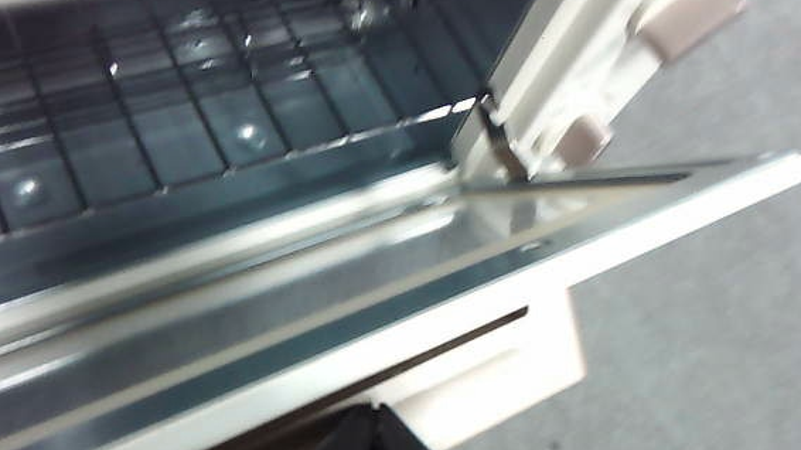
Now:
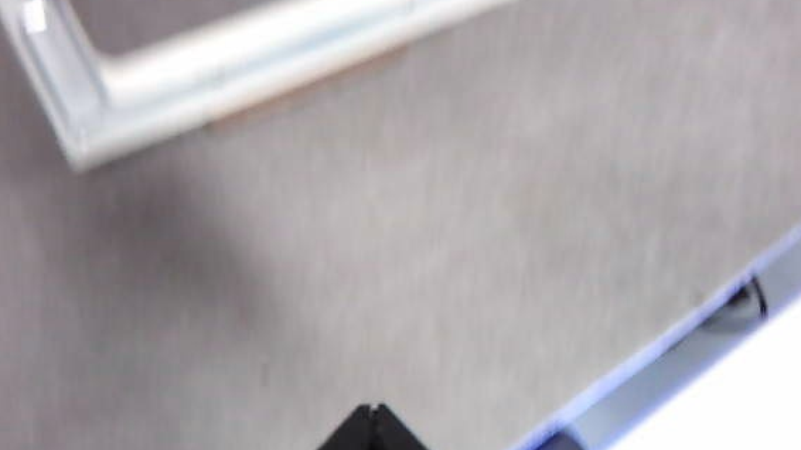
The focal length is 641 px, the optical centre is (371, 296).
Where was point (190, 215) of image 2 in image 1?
out of view
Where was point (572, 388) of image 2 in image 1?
out of view
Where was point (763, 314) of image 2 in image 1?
out of view
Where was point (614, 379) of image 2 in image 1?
out of view
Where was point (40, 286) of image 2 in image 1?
out of view
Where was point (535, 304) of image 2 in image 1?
out of view
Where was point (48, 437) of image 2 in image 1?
out of view
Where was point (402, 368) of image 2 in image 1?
out of view
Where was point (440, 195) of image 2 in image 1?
out of view
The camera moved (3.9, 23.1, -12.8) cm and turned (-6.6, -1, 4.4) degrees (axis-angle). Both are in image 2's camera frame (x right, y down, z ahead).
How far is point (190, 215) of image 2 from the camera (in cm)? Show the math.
Same point in image 1: out of view, so can't triangulate
Depth: about 36.0 cm
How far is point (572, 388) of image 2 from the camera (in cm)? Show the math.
Same point in image 1: out of view, so can't triangulate
Depth: about 36.8 cm
